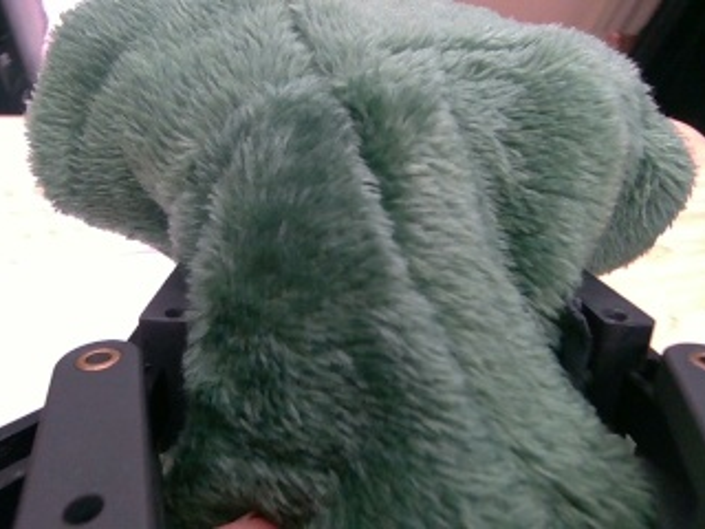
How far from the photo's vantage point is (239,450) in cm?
6.5

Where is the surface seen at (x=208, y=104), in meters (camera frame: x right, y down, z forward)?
(-0.024, -0.026, 0.077)

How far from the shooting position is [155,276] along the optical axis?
289 mm

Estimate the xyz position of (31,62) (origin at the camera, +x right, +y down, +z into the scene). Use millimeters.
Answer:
(-856, -539, 1215)

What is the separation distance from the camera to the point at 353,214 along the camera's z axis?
0.219ft

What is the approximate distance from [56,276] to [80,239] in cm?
3.1

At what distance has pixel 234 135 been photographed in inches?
2.84

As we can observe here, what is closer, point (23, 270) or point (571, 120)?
point (571, 120)

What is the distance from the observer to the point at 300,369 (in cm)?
6.5

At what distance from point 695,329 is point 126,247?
15.47 inches

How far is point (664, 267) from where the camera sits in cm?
38.8

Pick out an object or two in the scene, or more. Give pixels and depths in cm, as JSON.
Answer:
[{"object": "green plush cloth", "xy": [373, 274], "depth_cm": 6.6}]

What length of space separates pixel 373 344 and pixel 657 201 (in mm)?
62

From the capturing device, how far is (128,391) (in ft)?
0.210

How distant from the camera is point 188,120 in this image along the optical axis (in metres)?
0.078

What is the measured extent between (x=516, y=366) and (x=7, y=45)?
150.4cm

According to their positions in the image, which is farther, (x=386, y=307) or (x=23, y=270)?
(x=23, y=270)
